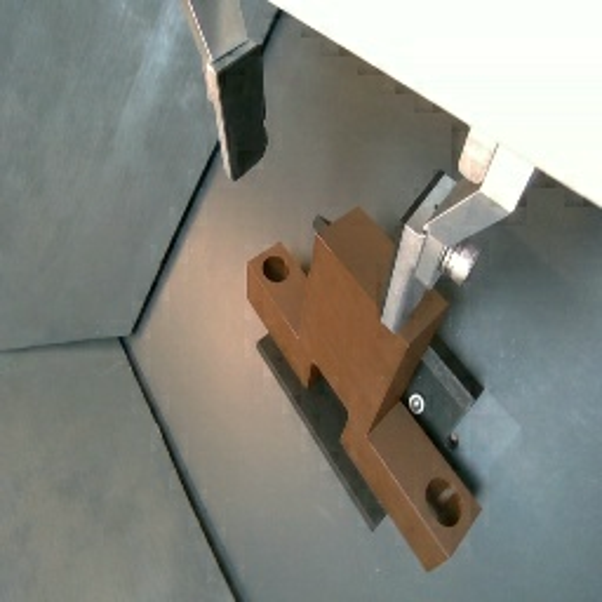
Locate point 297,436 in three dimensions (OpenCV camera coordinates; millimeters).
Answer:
(2, 80, 289)

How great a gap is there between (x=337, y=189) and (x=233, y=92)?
0.149 meters

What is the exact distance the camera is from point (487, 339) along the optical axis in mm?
221

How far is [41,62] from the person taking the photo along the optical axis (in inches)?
12.28

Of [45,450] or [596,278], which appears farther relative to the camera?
[45,450]

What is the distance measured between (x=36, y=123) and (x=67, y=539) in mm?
279

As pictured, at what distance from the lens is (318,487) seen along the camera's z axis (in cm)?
27.7

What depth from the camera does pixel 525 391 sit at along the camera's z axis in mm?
210

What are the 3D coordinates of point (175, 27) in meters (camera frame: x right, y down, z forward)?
(-0.101, -0.174, 0.308)

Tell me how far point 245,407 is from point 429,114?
223 mm

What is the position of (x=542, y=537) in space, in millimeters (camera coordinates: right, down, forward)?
(138, 99, 202)

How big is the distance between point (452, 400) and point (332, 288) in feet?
0.333

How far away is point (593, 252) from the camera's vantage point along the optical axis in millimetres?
196

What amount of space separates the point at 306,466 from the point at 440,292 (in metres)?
0.139

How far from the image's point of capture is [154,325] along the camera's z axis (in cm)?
38.8

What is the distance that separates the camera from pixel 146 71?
318 mm

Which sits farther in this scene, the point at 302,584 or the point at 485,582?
the point at 302,584

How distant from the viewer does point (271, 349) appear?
0.870ft

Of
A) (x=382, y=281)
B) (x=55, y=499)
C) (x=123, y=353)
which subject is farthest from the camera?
(x=123, y=353)

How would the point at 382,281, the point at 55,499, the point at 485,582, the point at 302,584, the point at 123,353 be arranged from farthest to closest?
the point at 123,353 > the point at 55,499 > the point at 302,584 > the point at 485,582 > the point at 382,281

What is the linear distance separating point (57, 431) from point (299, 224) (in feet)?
0.940

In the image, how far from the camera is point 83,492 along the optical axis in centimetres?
33.7
